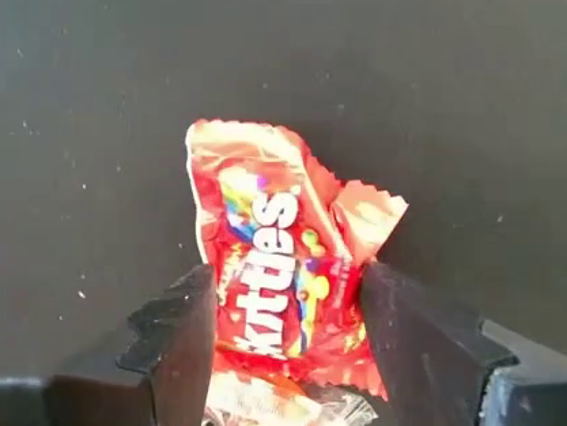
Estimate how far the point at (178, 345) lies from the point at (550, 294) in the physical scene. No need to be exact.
102 mm
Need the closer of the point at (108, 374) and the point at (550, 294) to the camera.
the point at (108, 374)
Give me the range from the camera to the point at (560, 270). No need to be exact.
120 mm
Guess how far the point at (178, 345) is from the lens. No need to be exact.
67 mm
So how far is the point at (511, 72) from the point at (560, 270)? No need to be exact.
53 mm
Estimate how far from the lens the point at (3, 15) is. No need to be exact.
134 mm
